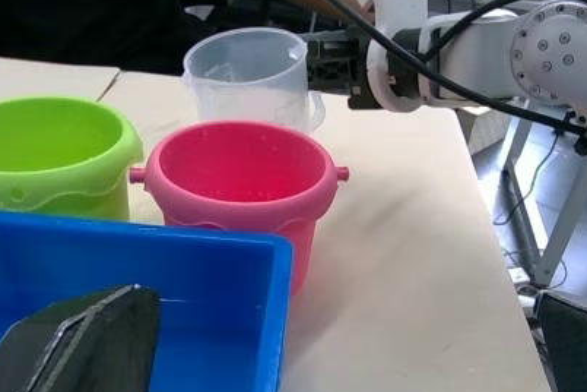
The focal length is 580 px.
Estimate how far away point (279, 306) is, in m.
0.28
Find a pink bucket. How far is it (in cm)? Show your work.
Position in the image: (231, 176)
Endpoints: (163, 140), (314, 222)
Apparent size = √((314 − 163)² + (222 − 140)²) = 172 px
Actual size ≈ 10.7 cm
Depth = focal length × actual size / apparent size = 580 × 10.7 / 172 = 36.1 cm
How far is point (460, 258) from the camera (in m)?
0.45
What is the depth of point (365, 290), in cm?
40.8
